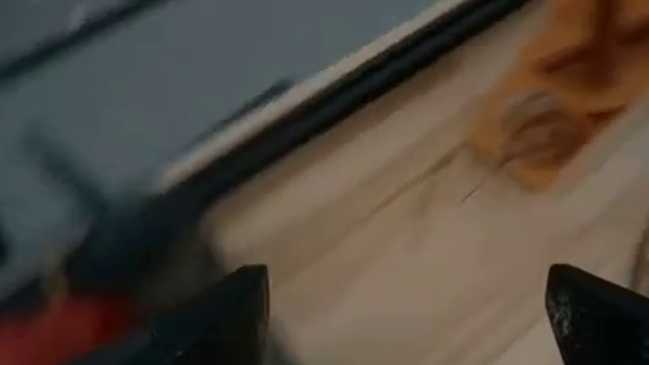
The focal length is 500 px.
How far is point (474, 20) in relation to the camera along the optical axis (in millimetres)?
363

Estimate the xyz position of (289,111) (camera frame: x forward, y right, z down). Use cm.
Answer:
(32.2, -2.1, -4.5)

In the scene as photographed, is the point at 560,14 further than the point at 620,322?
Yes

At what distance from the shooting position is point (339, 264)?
0.300 metres

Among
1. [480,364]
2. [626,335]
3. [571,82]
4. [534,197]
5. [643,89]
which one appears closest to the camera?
[626,335]

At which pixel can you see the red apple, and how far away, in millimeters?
(42,338), 227 millimeters

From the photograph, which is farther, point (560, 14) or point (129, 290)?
point (129, 290)

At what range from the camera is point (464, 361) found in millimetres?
273

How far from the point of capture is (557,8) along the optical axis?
208 millimetres

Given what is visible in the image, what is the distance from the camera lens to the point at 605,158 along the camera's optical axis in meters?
0.321

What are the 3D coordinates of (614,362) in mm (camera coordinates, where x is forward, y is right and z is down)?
(78, 49, 30)

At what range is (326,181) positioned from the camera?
1.059 feet

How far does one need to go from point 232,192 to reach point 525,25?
0.821 ft

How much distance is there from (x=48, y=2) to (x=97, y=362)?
1.625 m

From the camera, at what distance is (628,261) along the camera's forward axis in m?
0.291

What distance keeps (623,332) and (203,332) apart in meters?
0.067

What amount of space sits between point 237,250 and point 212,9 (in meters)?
1.227

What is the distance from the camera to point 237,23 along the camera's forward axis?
1.378m
